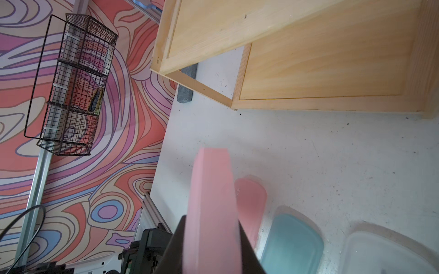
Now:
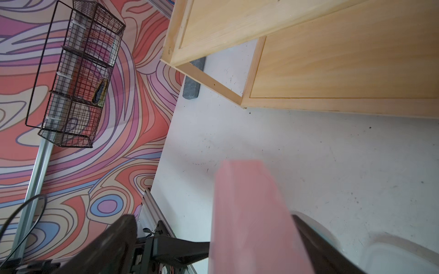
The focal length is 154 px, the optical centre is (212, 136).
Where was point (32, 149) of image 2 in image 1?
[32, 159]
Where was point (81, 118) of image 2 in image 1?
[78, 127]
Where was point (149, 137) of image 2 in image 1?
[146, 142]
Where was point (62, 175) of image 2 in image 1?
[62, 183]
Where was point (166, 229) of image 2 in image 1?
[166, 231]
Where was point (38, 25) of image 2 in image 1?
[33, 39]
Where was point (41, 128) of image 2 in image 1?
[40, 138]
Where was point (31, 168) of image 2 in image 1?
[31, 177]
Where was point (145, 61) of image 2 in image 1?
[139, 68]
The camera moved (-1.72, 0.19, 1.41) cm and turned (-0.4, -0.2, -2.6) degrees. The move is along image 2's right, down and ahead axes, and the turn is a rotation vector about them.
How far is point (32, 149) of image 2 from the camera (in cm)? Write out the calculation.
Same point in image 1: (32, 159)
Lens distortion: small
Corrected for the turn = (32, 159) rotated by (0.4, 0.2, 2.6) degrees = (33, 150)
Parallax in x = 33 - 32 = 1 px, too small to triangulate
Estimated depth ≈ 47.3 cm
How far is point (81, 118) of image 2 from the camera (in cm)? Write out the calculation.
Same point in image 1: (78, 127)
Lens distortion: small
Corrected for the turn = (78, 127) rotated by (0.4, 0.2, 2.6) degrees = (79, 120)
Parallax in x = 79 - 81 = -2 px, too small to triangulate
Estimated depth ≈ 51.9 cm
